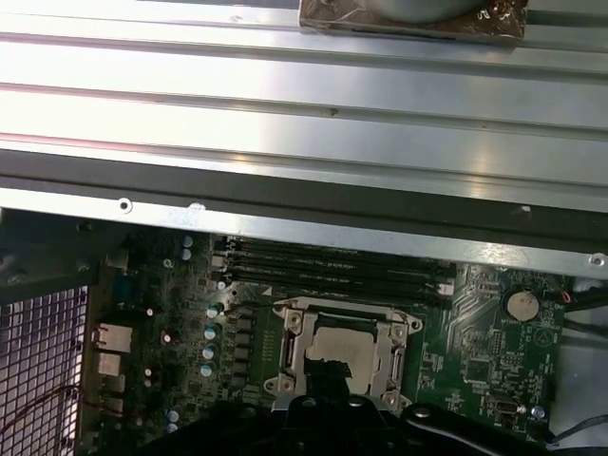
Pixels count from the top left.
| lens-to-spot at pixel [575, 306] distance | 25.8 cm. |
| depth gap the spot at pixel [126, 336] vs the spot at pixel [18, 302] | 6.1 cm. |
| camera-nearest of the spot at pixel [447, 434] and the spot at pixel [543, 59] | The spot at pixel [447, 434]. |
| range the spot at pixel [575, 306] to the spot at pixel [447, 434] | 21.9 cm. |
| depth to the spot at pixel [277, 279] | 26.5 cm. |
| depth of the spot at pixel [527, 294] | 24.6 cm. |
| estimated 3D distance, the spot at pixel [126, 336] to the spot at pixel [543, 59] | 34.9 cm. |
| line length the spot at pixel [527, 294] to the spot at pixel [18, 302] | 29.6 cm. |
